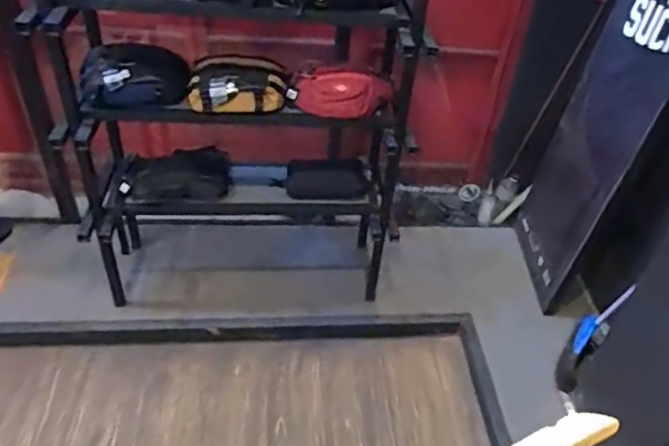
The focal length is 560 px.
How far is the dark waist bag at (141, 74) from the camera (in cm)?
144.0
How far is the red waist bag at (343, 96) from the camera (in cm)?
154.1
